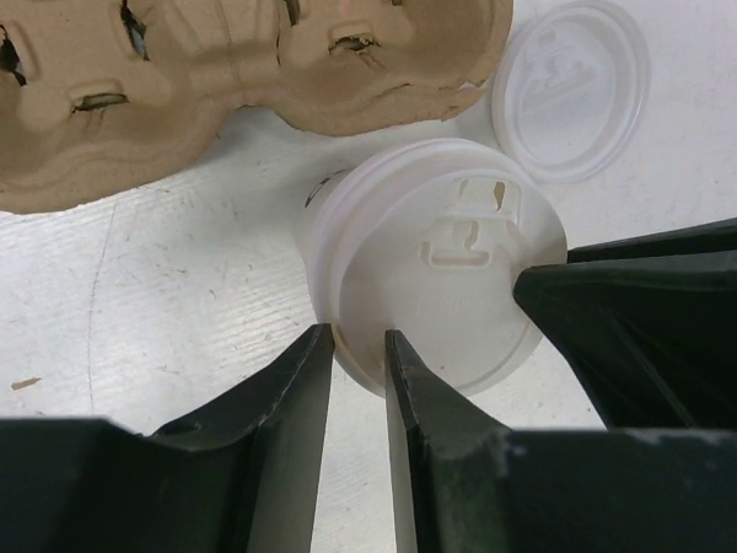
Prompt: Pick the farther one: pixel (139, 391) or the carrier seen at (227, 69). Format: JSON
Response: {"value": "pixel (139, 391)"}

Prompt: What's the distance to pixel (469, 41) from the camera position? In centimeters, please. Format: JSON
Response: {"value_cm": 19.1}

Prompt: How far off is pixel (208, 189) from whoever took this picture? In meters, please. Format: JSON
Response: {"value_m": 0.233}

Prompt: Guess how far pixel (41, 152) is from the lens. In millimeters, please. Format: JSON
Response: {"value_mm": 169}

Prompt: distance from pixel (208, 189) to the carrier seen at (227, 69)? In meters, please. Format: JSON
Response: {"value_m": 0.075}

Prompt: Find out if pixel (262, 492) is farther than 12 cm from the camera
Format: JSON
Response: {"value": false}

